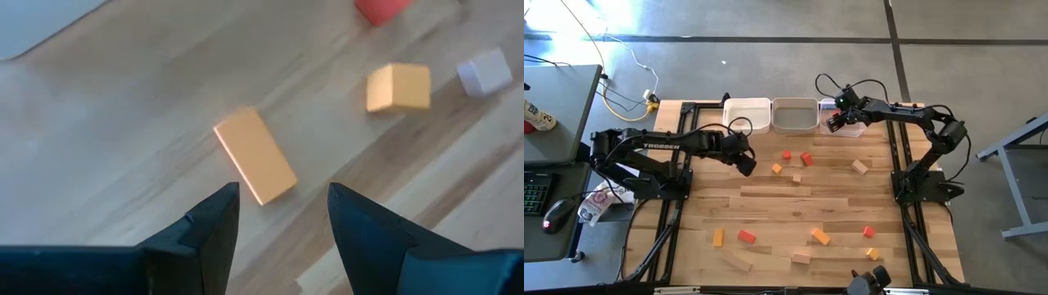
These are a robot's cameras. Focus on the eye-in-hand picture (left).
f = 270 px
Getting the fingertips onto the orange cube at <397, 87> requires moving eight centimetres right, three centimetres up and nine centimetres forward.
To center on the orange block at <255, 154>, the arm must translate left.
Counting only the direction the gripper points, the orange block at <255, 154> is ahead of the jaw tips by seven centimetres.
